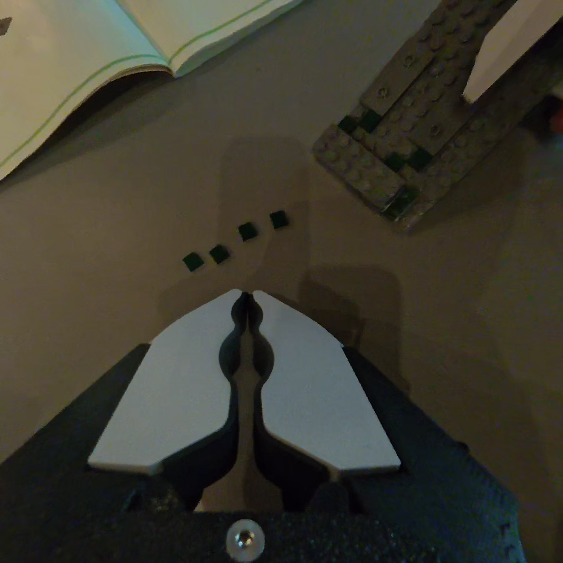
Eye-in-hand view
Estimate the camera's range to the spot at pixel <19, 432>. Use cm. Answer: 14.3 centimetres
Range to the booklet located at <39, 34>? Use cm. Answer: 20.0 centimetres
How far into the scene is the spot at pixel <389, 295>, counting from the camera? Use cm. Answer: 16.8 centimetres
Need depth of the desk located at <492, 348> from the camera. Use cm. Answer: 15.9 centimetres
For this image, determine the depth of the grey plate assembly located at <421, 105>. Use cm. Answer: 17.1 centimetres
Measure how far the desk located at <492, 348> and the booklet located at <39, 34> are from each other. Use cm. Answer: 30.6 centimetres
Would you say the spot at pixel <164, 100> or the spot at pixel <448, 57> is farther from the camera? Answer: the spot at pixel <164, 100>
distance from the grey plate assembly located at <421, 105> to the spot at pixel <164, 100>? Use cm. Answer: 14.5 centimetres
